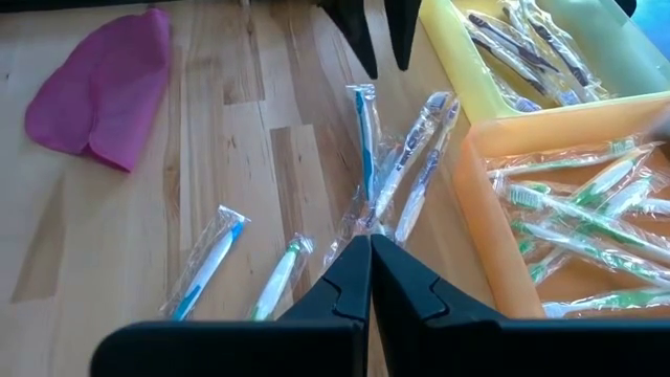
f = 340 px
Operator: How far from point (152, 306) is point (239, 123)?
Options: 7.3 in | 5.2 in
Robot: 7.3 in
Operator: How far away does point (201, 124) sit from the point where this was shot?
Options: 4.5 in | 23.3 in | 7.8 in | 13.5 in
Robot: 13.5 in
Operator: I need to know which of point (239, 123) and point (152, 306) is farther from the camera.
Options: point (239, 123) | point (152, 306)
Robot: point (239, 123)
Operator: Which is nearer in depth, point (382, 229) or point (226, 28)?
Options: point (382, 229) | point (226, 28)
Robot: point (382, 229)
Operator: Estimate the distance from the camera to point (265, 250).
Options: 52.7 in | 11.3 in | 24.4 in | 113.7 in
Robot: 11.3 in
